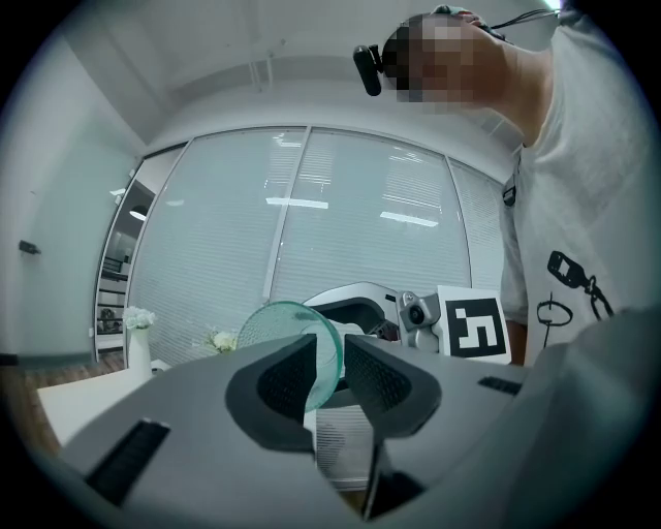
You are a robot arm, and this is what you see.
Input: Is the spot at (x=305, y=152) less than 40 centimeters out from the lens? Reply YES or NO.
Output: NO.
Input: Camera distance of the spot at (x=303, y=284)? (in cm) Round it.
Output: I'd estimate 68 centimeters.
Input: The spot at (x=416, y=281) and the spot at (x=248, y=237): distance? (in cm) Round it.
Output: ~86 centimeters
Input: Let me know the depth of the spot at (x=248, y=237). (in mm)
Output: That's 721 millimeters.
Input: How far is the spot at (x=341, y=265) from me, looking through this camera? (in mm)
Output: Its depth is about 713 millimeters.
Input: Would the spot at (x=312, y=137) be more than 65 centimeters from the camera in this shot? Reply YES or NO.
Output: YES.
